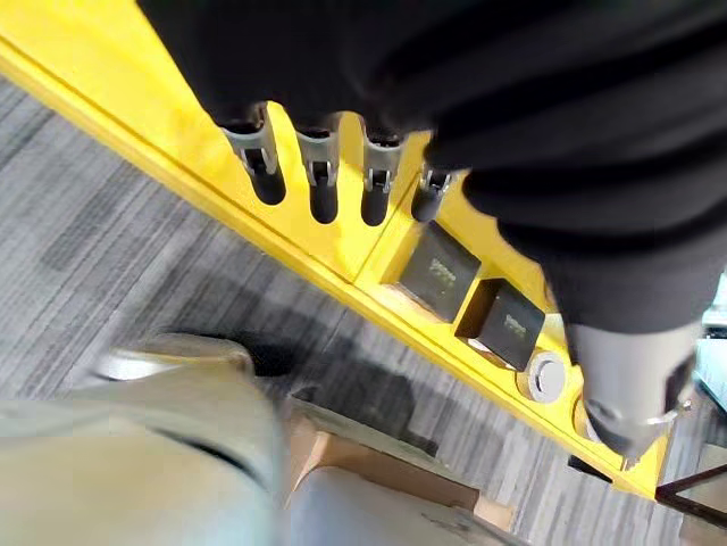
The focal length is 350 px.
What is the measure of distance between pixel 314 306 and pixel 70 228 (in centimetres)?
40.5

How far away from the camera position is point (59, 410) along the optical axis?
166mm

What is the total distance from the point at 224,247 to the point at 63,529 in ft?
1.905

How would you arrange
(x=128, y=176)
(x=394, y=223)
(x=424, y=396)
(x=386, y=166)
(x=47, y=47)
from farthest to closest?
(x=424, y=396)
(x=128, y=176)
(x=394, y=223)
(x=47, y=47)
(x=386, y=166)

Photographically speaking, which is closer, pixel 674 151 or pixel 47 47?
pixel 674 151

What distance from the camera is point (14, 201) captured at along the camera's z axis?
523 mm

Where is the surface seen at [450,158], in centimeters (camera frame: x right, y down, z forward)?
(1.6, -2.7, 7.1)

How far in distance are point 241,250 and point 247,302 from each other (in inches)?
3.71

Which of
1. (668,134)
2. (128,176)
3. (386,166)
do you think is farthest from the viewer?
(128,176)

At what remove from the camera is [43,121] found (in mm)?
538

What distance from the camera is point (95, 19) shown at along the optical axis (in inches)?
11.94

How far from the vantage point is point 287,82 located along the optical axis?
80 mm

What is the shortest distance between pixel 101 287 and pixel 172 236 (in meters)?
0.132

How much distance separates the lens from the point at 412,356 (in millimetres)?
796

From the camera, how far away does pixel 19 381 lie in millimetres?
528

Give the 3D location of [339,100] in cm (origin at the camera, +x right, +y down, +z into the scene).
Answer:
(-0.7, -4.4, 8.0)

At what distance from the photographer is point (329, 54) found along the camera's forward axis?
0.066 meters

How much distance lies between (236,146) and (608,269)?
120 mm

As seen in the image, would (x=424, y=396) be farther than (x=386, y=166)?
Yes

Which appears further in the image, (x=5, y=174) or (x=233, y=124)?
(x=5, y=174)

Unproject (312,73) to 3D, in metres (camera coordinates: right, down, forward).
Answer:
(-0.012, -0.046, 0.074)

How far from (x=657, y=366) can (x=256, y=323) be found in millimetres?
641

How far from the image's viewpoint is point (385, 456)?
491 millimetres
